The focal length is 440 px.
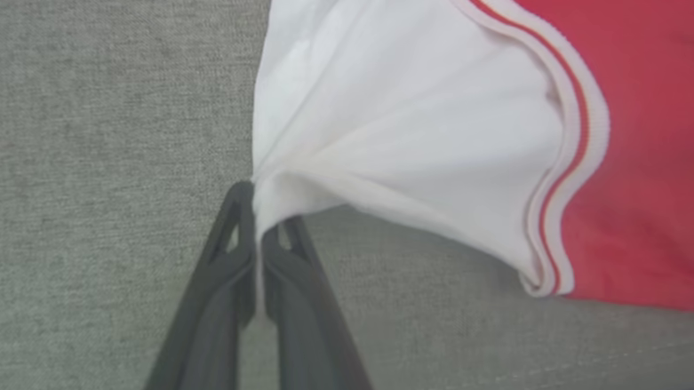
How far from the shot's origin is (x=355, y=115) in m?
0.134

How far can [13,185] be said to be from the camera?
121 mm

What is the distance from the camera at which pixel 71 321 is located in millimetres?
123

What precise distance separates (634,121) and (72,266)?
0.190 meters

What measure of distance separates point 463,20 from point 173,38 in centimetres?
10.0

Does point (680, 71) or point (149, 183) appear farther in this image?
point (680, 71)

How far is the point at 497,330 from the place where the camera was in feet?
0.503

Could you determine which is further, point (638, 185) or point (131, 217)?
point (638, 185)

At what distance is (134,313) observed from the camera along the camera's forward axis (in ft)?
0.417

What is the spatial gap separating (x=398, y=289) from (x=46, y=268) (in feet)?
0.363

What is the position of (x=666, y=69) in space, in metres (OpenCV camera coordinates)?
(0.114, -0.045, 0.167)

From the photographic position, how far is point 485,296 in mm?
153

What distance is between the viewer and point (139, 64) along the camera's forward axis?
13.3cm

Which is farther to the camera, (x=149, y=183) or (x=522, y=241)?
(x=522, y=241)

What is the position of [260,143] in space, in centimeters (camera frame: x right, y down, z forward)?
(-2.8, -1.6, 13.6)

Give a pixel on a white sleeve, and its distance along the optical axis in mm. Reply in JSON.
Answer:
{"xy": [387, 96], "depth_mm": 138}

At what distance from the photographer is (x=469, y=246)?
0.151 metres

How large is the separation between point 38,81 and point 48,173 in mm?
32
